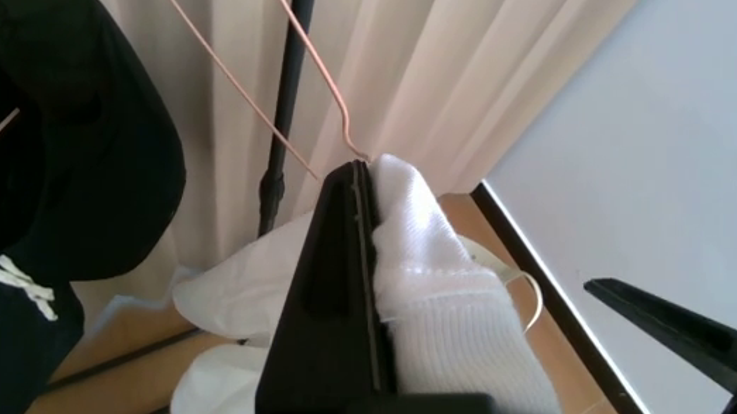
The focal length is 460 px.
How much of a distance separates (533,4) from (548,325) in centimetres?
107.2

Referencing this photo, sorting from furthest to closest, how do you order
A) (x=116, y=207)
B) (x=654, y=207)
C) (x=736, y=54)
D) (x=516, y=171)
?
(x=516, y=171) > (x=654, y=207) > (x=736, y=54) > (x=116, y=207)

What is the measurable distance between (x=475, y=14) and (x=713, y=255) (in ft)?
2.66

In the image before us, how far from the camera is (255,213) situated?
1198 mm

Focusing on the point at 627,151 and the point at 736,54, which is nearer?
the point at 736,54

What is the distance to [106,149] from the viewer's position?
1.845 ft

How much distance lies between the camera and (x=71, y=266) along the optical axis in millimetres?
576

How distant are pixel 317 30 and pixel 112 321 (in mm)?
1029

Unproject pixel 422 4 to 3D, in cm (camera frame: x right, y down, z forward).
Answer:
(9.5, -36.4, 82.8)

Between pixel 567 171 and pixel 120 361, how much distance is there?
1.38 meters

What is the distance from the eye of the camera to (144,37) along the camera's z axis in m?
0.63

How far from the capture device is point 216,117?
0.81m

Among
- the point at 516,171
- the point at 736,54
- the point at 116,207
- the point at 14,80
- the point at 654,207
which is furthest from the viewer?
the point at 516,171

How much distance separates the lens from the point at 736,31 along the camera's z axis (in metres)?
0.97

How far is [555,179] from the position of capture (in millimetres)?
1432

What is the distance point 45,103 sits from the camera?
0.44 metres

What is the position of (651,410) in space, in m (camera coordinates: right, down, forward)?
(0.839, 0.605, 1.434)

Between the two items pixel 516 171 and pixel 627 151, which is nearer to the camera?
pixel 627 151

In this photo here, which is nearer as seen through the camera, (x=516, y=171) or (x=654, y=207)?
(x=654, y=207)

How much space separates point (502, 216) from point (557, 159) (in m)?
0.33

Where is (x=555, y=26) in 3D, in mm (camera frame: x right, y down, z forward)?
(420, -408, 1055)

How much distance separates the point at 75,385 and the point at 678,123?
163.0cm

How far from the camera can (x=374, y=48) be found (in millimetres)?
879
